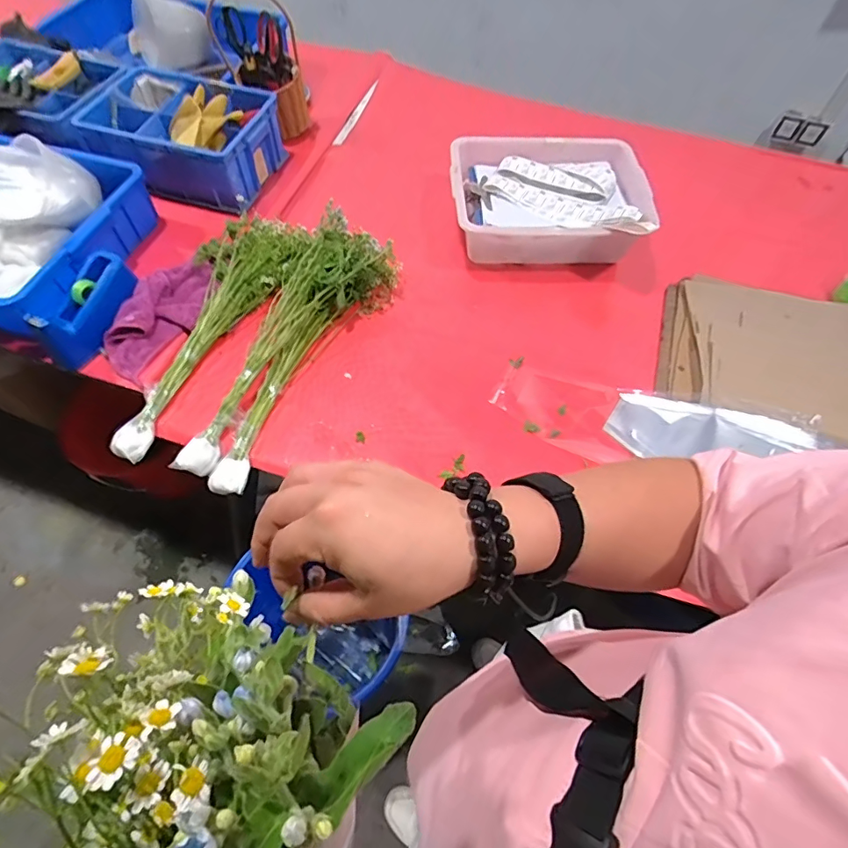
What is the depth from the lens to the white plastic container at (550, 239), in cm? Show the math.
Edge pixels: (454, 201), (655, 201)
Physical size across the view ≈ 43.5 cm
Apparent size = 655 - 454 = 201 px
Focal length ≈ 490 px
Depth = focal length × physical size / apparent size = 490 × 43.5 / 201 = 106.0 cm
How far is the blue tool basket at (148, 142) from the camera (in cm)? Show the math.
Edge pixels: (73, 117), (284, 164)
Physical size across the view ≈ 48.4 cm
Apparent size = √((284 - 73)² + (164 - 117)²) = 216 px
Depth = focal length × physical size / apparent size = 490 × 48.4 / 216 = 109.8 cm
